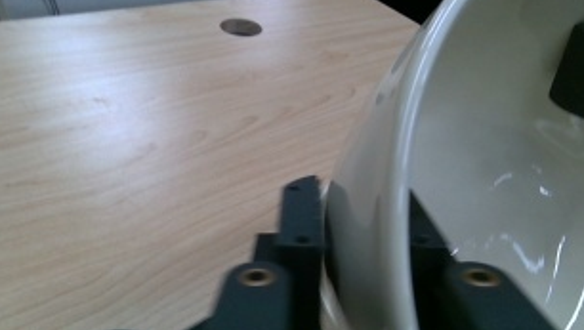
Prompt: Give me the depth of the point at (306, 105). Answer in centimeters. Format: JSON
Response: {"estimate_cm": 39.5}

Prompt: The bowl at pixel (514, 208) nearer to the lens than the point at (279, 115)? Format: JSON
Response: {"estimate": true}

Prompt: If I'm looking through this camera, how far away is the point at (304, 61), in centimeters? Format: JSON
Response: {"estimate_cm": 45.8}

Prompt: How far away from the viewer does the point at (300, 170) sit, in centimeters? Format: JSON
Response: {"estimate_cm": 32.5}

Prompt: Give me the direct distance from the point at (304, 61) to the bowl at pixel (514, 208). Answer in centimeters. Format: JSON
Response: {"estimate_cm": 34.3}

